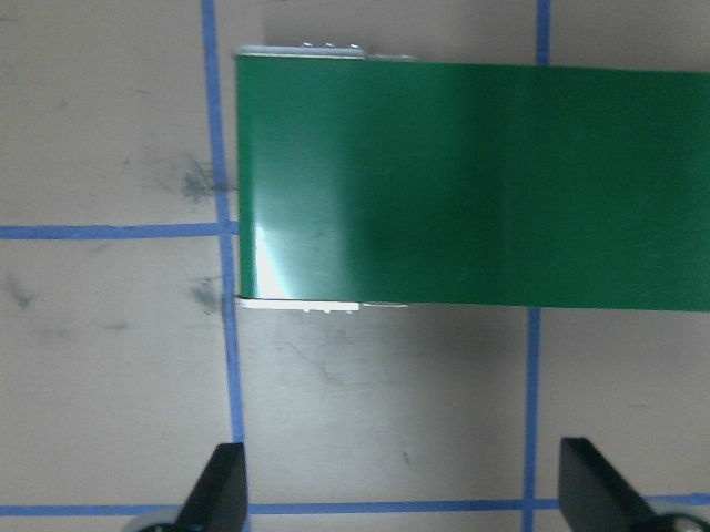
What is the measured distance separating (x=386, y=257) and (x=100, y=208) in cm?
22.8

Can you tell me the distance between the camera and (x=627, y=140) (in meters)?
0.32

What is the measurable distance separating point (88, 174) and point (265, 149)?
0.16 metres

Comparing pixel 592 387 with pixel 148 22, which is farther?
pixel 592 387

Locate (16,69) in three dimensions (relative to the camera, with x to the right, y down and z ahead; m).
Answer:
(-0.254, -0.145, 0.377)

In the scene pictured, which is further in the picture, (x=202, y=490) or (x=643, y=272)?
(x=643, y=272)

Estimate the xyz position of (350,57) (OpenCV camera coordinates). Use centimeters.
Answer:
(-0.6, -12.6, 30.9)

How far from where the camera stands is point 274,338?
0.41 m

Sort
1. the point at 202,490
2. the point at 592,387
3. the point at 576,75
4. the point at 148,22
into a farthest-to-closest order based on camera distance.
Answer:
the point at 592,387
the point at 148,22
the point at 576,75
the point at 202,490

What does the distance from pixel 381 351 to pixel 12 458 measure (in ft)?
1.05

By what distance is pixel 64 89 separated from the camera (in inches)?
14.91

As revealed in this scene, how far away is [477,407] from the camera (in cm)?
41.9

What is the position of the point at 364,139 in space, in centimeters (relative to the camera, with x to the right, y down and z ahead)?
(0.3, -7.8, 31.9)

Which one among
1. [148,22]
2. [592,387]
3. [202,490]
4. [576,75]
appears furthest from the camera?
[592,387]

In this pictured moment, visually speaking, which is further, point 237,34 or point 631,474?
point 631,474

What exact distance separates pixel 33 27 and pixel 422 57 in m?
0.28

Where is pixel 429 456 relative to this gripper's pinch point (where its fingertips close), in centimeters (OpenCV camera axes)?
(4.6, 10.0, 26.5)

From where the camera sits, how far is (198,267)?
1.311 ft

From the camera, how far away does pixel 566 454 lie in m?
0.14

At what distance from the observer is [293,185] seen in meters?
0.32

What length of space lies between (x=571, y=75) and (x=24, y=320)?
438 mm

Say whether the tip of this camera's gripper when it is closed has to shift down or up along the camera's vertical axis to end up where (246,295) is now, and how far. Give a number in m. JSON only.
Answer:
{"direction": "up", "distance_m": 0.039}

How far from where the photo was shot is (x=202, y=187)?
39.0cm

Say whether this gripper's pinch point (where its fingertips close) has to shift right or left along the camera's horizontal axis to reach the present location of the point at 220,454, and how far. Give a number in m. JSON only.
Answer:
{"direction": "left", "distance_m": 0.049}

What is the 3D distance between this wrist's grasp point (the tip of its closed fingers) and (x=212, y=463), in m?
0.06

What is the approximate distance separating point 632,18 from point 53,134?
0.44 m

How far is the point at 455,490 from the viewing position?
43.0cm
